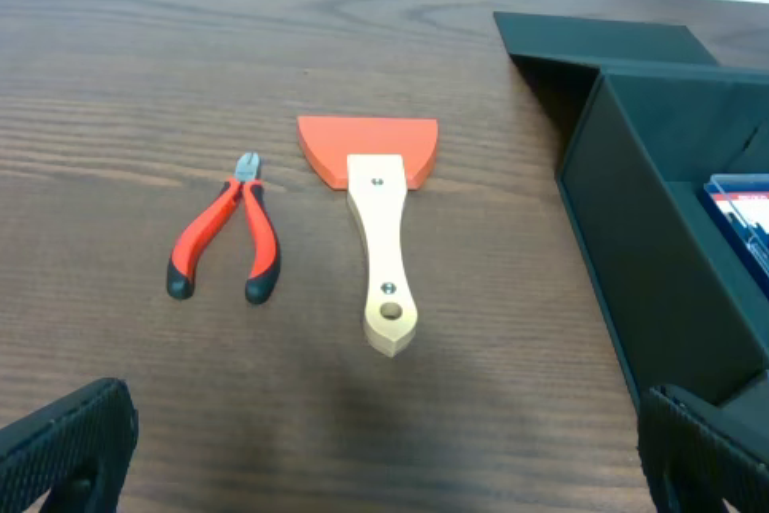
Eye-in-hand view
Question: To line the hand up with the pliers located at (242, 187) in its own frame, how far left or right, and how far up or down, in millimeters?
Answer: It's 85 mm left and 38 mm down.

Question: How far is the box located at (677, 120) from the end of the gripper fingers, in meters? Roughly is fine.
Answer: 0.29 m, roughly.

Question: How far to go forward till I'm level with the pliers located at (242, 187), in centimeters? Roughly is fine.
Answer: Around 21 cm forward.

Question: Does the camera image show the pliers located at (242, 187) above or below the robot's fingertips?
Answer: The pliers located at (242, 187) appears above the robot's fingertips in the camera image.

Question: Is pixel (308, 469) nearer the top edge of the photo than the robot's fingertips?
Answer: No.

